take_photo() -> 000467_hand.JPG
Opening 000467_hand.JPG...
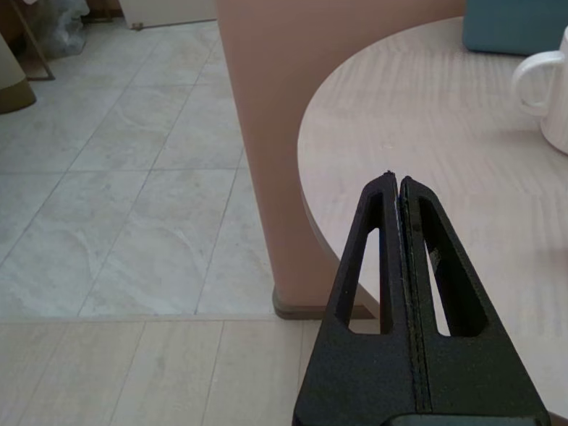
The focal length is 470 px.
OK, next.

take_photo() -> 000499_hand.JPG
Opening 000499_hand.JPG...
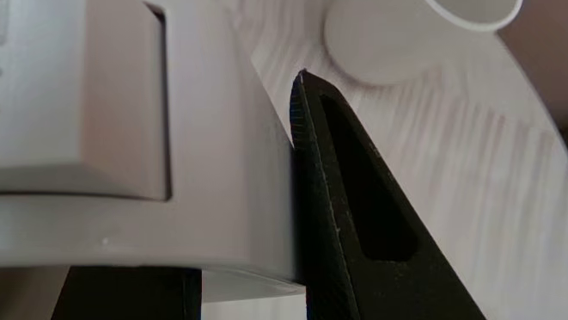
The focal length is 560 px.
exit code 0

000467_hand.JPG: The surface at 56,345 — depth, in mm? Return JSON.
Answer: {"estimate_mm": 1229}
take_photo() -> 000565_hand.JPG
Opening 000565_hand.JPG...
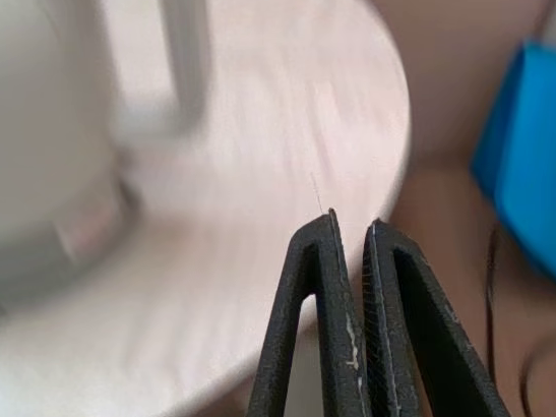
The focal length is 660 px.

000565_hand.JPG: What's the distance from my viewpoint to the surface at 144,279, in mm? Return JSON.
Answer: {"estimate_mm": 330}
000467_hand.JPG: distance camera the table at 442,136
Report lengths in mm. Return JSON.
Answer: {"estimate_mm": 427}
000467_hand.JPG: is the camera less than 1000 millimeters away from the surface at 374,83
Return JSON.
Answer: {"estimate": true}
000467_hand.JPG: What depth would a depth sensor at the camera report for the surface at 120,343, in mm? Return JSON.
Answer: {"estimate_mm": 1195}
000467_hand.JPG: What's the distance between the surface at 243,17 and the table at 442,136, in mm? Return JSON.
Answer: {"estimate_mm": 393}
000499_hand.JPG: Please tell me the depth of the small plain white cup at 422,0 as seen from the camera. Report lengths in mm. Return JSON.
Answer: {"estimate_mm": 285}
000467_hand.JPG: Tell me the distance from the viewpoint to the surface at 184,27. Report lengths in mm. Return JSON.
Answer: {"estimate_mm": 2520}
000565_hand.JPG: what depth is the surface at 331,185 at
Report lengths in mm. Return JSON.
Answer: {"estimate_mm": 376}
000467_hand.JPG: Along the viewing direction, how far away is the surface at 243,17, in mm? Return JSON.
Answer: {"estimate_mm": 692}
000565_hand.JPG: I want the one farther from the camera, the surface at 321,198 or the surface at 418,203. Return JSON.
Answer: {"estimate": "surface at 418,203"}
